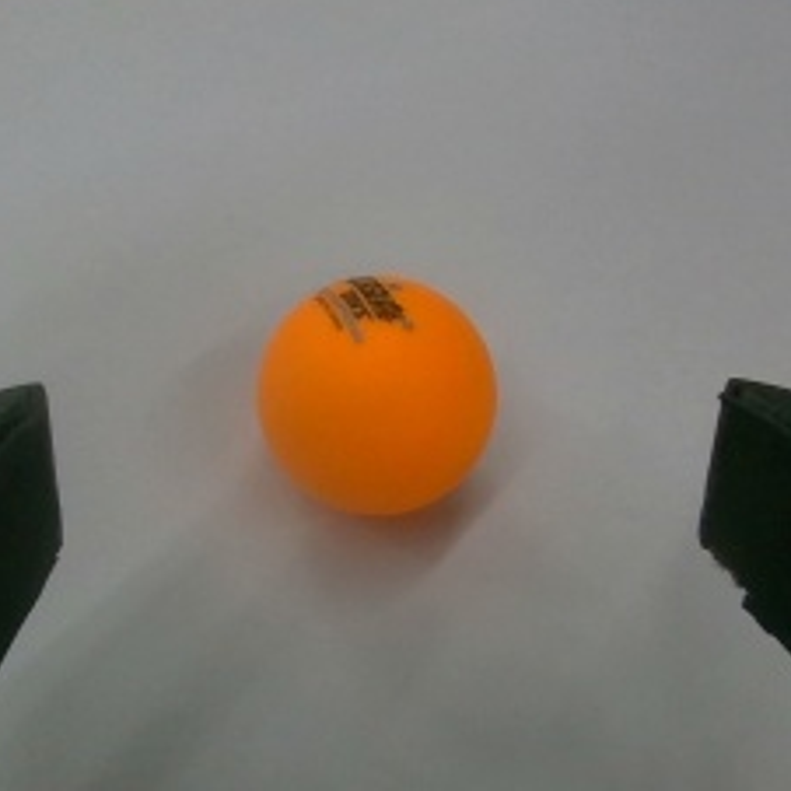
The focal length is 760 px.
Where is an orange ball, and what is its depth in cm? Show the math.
Pixel: (379, 369)
Endpoints: (257, 395), (495, 395)
Apparent size = 495 − 257 = 238 px
Real size ≈ 3.8 cm
Distance from the camera = focal length × real size / apparent size = 760 × 3.8 / 238 = 12.1 cm
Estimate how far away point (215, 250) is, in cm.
17.6
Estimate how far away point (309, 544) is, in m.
0.135
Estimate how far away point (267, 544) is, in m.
0.134
